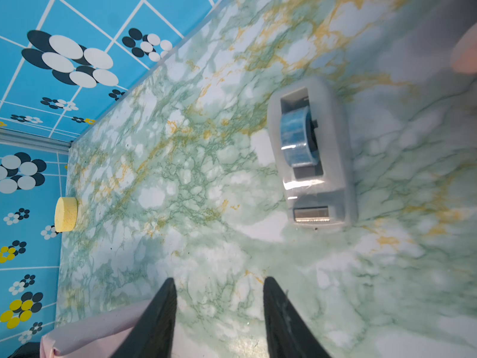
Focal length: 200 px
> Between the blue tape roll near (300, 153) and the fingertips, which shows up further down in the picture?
the fingertips
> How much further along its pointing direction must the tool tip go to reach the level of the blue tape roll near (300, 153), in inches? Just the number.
3.0
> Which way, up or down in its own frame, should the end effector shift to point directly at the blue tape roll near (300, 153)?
up
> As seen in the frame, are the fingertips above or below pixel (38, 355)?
above
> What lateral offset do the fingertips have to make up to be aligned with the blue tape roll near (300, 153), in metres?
right 0.063
